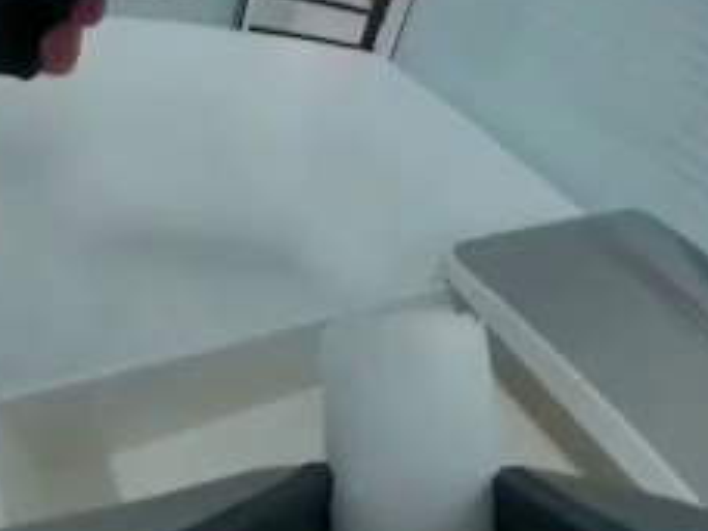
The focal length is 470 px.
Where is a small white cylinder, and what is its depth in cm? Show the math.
Position in the image: (411, 389)
Edges: (332, 472), (497, 462)
Size in pixels = sqrt((497 - 332)**2 + (472 - 462)**2) = 165 px
Physical size ~ 3.5 cm
Depth = focal length * physical size / size in pixels = 470 * 3.5 / 165 = 10.0 cm
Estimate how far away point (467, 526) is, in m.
0.092
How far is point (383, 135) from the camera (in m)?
0.539
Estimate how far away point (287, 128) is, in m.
0.464
